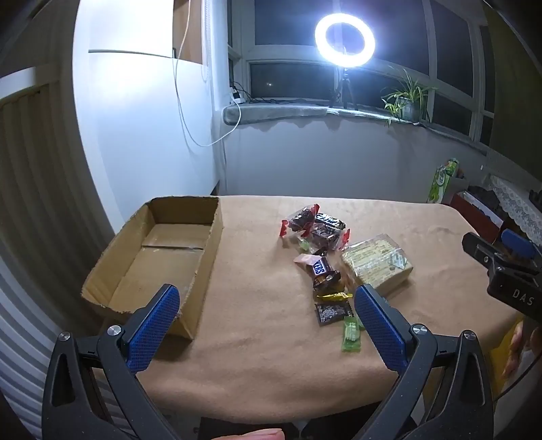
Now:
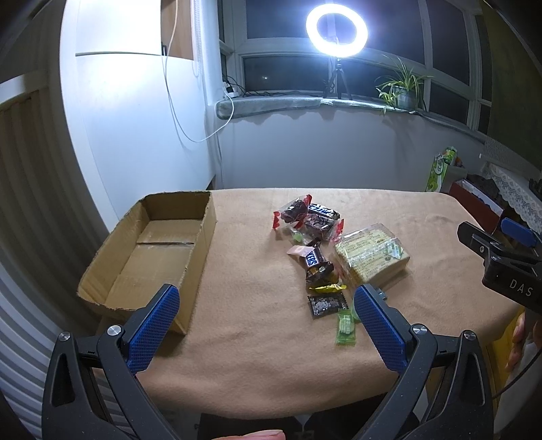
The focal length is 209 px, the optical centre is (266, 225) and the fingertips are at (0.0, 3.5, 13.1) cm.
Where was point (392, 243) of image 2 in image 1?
[396, 253]
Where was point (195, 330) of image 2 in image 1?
[202, 335]
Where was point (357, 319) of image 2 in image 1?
[362, 327]
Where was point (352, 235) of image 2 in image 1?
[358, 245]
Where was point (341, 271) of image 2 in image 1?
[347, 280]
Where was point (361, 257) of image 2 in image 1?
[367, 267]
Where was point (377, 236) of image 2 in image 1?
[382, 246]
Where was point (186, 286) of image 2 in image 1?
[195, 291]
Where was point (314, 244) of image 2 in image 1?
[321, 253]
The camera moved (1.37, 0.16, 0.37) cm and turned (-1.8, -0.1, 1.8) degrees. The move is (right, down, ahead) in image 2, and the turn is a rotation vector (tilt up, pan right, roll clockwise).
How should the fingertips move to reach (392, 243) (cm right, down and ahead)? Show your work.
Same point in image 1: (396, 253)
Lens distortion: too large to triangulate
Estimated depth ~ 27.9 cm
Right of the camera ~ 19.4 cm
Down from the camera ~ 2.8 cm
From the fingertips = (right, down, depth) - fingertips = (19.4, 2.8, 27.9) - (0.0, 3.5, 13.1) = (19.4, -0.7, 14.8) cm
Between the fingers? no
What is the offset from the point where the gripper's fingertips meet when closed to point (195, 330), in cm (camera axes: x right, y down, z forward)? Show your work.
Same point in image 1: (202, 335)
Lens distortion: too large to triangulate
Estimated depth ~ 23.0 cm
Right of the camera ~ -9.0 cm
Down from the camera ~ 13.3 cm
From the fingertips = (right, down, depth) - fingertips = (-9.0, 13.3, 23.0) - (0.0, 3.5, 13.1) = (-9.0, 9.8, 9.9) cm
Between the fingers? no
